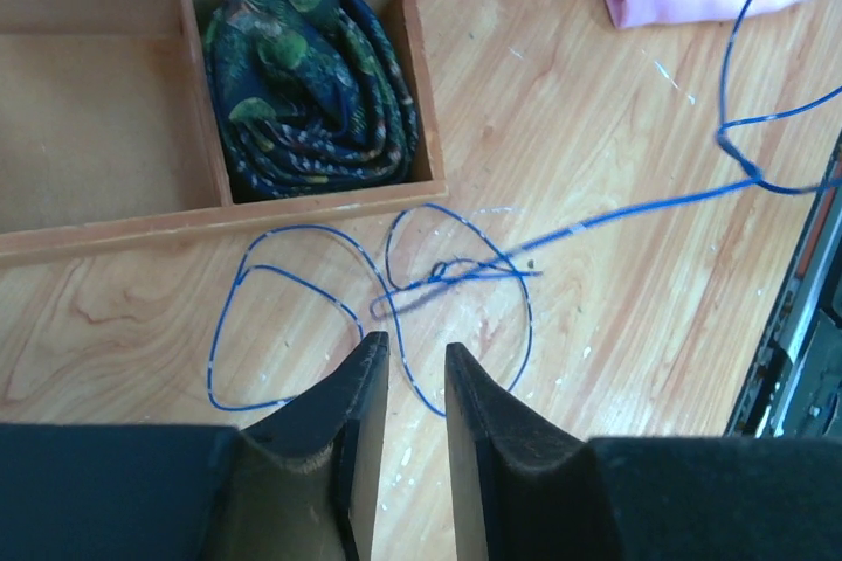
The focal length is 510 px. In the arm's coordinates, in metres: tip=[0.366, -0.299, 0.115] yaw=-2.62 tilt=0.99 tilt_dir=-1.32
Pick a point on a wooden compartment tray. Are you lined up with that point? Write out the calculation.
Wooden compartment tray: at (69, 168)
Spot straight below the gripper: (340, 335)
Gap right in the image ~ -0.113 m
Gap up in the image ~ 0.065 m
Image right, in the arm's axes = (cos(yaw), sin(yaw)) = (cos(-2.62), sin(-2.62)) = (-0.867, -0.498)
Image up, in the arm's axes = (-sin(yaw), cos(yaw)) = (0.498, -0.867)
Move = gap right * image right + gap up * image up = -0.113 * (-0.867, -0.498) + 0.065 * (0.498, -0.867) = (0.130, 0.000) m
Target = tip + move = (0.366, -0.299) + (0.130, 0.000) = (0.496, -0.299) m
Length of the move = sqrt(0.130**2 + 0.000**2) = 0.130 m
Lined up (within 0.02 m)? 0.130 >= 0.02, so no
